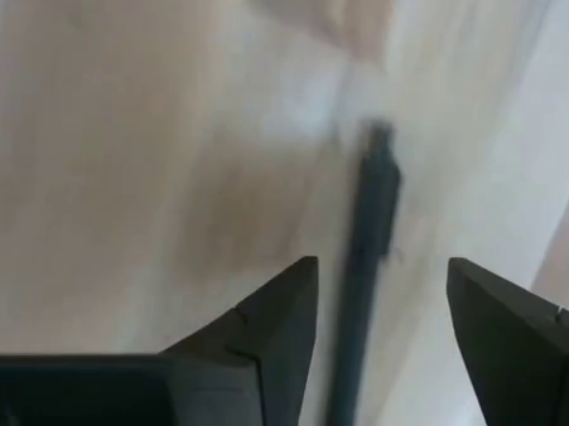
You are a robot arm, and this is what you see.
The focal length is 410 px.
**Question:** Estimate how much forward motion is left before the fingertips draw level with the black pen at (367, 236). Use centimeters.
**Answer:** 1.9 centimeters

